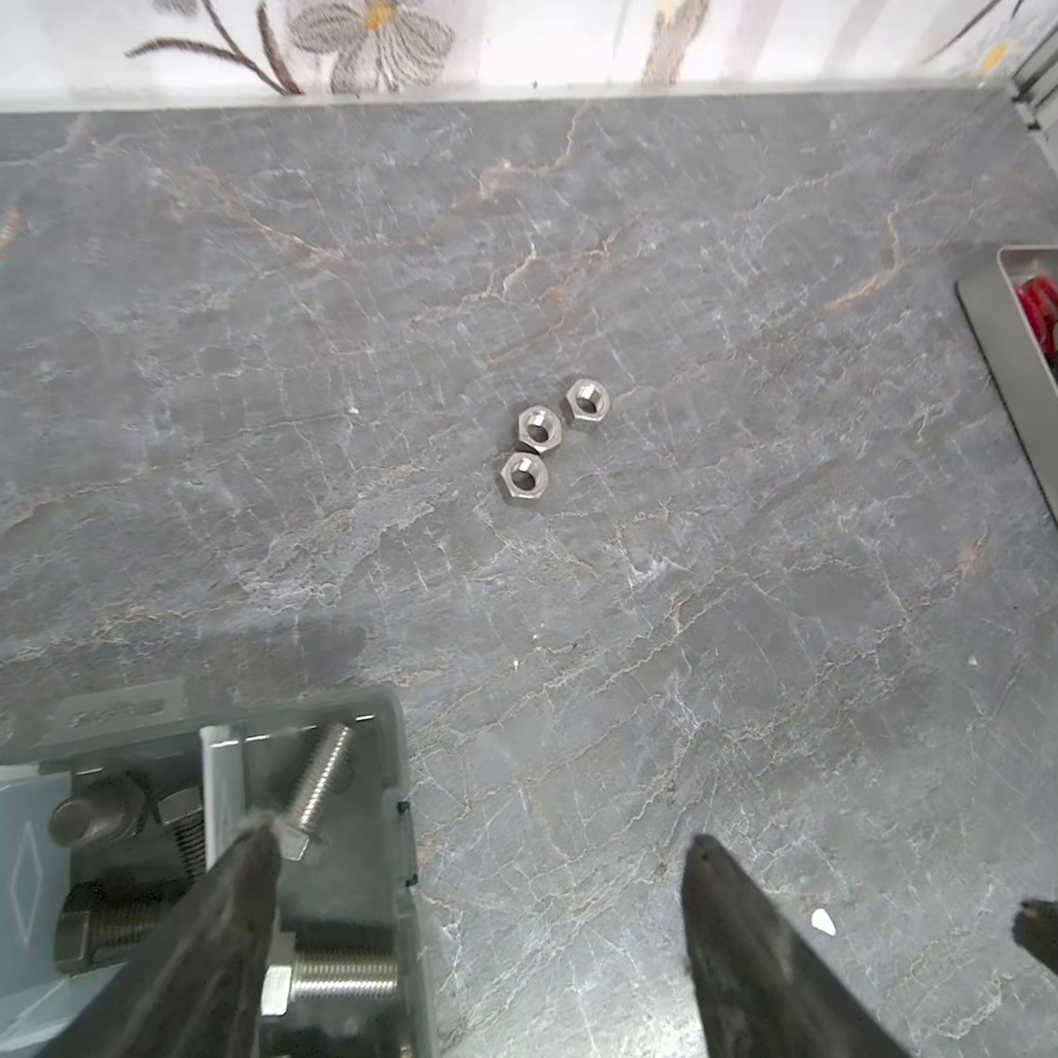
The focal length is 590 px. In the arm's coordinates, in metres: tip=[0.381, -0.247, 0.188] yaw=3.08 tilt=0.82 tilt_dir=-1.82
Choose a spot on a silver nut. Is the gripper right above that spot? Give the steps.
Silver nut: at (540, 424)
Going straight down, the gripper lands at: (405, 795)
Gap right in the image ≈ 0.071 m
Gap up in the image ≈ 0.169 m
Image right, in the arm's axes = (cos(yaw), sin(yaw)) = (cos(3.08), sin(3.08)) = (-0.998, 0.062)
Image up, in the arm's axes = (-sin(yaw), cos(yaw)) = (-0.062, -0.998)
Move = gap right · image right + gap up · image up = 0.071 · (-0.998, 0.062) + 0.169 · (-0.062, -0.998) = (-0.081, -0.164) m
New position = tip + move = (0.381, -0.247) + (-0.081, -0.164) = (0.300, -0.411) m
Length of the move = √((-0.081)² + (-0.164)²) = 0.183 m
Lined up (within 0.02 m)? 0.183 ≥ 0.02, so no
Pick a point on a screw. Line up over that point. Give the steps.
Screw: at (328, 773)
Going straight down, the gripper lands at: (405, 795)
Gap right in the image ≈ -0.028 m
Gap up in the image ≈ 0.006 m
Image right, in the arm's axes = (cos(yaw), sin(yaw)) = (cos(3.08), sin(3.08)) = (-0.998, 0.062)
Image up, in the arm's axes = (-sin(yaw), cos(yaw)) = (-0.062, -0.998)
Move = gap right · image right + gap up · image up = -0.028 · (-0.998, 0.062) + 0.006 · (-0.062, -0.998) = (0.028, -0.008) m
New position = tip + move = (0.381, -0.247) + (0.028, -0.008) = (0.409, -0.255) m
Length of the move = √(0.028² + (-0.008)²) = 0.029 m
Already lined up (within 0.02 m)? 0.029 ≥ 0.02, so no
